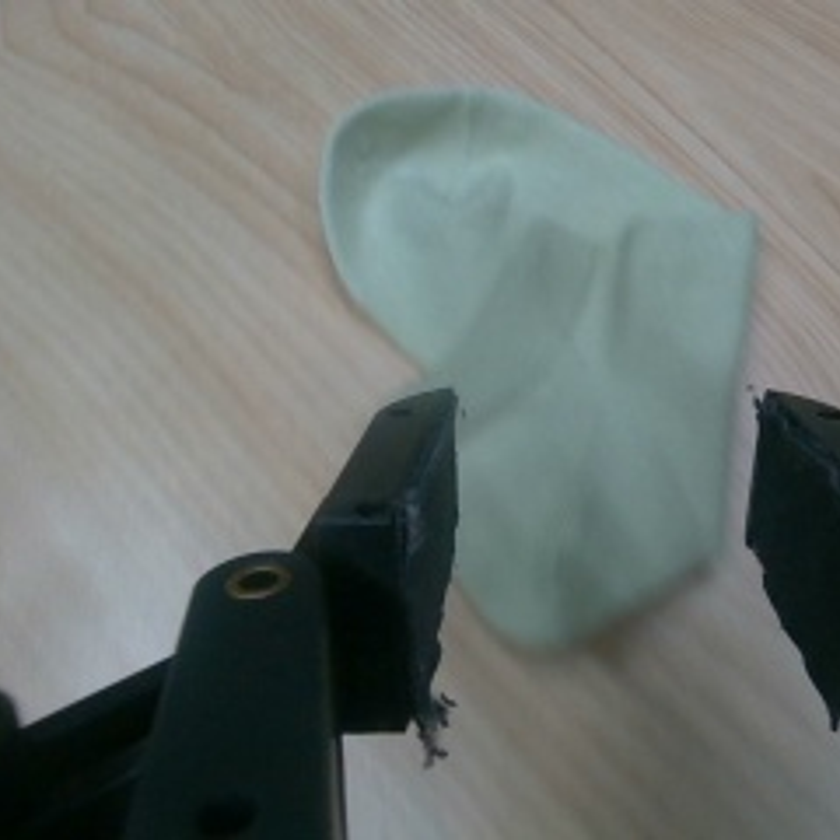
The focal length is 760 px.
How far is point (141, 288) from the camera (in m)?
0.19
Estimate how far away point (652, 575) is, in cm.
15.3
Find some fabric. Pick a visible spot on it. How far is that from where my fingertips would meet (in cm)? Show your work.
Where the fingertips would meet: at (590, 463), depth ≈ 11.2 cm
Fabric: at (551, 271), depth ≈ 17.7 cm
Ahead = object depth - fingertip depth = 17.7 - 11.2 = 6.5 cm
Right of the fingertips ≈ -0.4 cm
Down from the fingertips ≈ -4.1 cm
Distance = sqrt(ahead^2 + right^2 + down^2) = sqrt(6.5^2 + (-0.4)^2 + (-4.1)^2) = 7.7 cm
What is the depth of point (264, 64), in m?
0.22
